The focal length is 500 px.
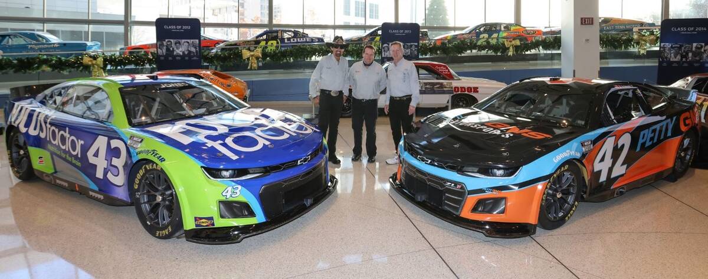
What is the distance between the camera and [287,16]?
71.1 feet

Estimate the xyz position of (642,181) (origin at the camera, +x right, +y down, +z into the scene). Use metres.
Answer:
(2.73, 0.40, 4.71)

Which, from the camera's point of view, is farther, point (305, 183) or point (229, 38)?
point (229, 38)

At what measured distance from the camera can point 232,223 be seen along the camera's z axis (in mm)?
3506

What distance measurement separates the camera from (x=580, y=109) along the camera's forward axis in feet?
14.4

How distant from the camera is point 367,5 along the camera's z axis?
22438 millimetres

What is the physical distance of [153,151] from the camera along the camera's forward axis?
3607 millimetres

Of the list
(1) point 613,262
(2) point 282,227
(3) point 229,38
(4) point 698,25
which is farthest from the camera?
(3) point 229,38

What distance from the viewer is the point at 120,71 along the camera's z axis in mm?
12648

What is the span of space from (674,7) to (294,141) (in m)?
25.3

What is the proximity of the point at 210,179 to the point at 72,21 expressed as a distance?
20159 mm

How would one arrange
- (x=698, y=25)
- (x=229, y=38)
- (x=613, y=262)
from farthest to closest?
(x=229, y=38)
(x=698, y=25)
(x=613, y=262)

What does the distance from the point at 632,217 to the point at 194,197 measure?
3618mm

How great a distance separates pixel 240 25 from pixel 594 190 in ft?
63.0

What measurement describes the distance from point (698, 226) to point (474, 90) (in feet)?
18.7

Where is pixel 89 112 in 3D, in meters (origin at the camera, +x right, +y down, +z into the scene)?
(-2.32, -0.23, 4.38)

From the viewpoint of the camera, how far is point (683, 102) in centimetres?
527

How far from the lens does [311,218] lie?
14.2ft

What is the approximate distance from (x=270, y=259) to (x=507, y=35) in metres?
13.8

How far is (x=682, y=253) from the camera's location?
3574mm

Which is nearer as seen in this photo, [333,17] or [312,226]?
[312,226]

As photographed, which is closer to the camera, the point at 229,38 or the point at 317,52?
the point at 317,52

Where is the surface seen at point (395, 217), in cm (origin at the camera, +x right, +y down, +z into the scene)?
(36, 68, 434)
